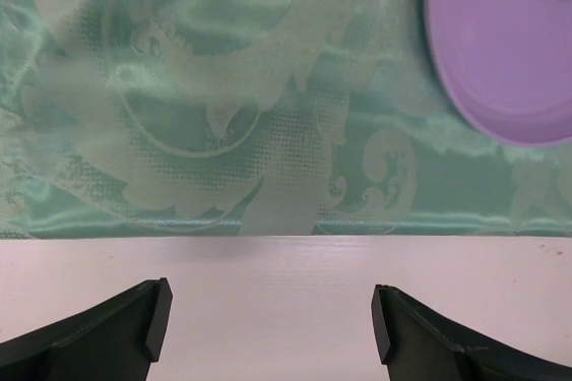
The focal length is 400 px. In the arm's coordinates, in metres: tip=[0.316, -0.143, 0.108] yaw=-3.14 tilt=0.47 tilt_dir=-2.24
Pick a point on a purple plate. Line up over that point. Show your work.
Purple plate: pixel (522, 65)
Where the gripper would land: (226, 199)
Offset right in the image ≈ 0.185 m
Offset up in the image ≈ 0.066 m
Image right, in the arm's axes = (cos(yaw), sin(yaw)) = (cos(-3.14), sin(-3.14)) = (-1.000, -0.002)
Image up, in the arm's axes = (-sin(yaw), cos(yaw)) = (0.002, -1.000)
Move = offset right × image right + offset up × image up = 0.185 × (-1.000, -0.002) + 0.066 × (0.002, -1.000) = (-0.185, -0.066) m
New position = tip + move = (0.316, -0.143) + (-0.185, -0.066) = (0.131, -0.209) m
Length of the move = √((-0.185)² + (-0.066)²) = 0.196 m
Already lined up (within 0.02 m)? 0.196 ≥ 0.02, so no
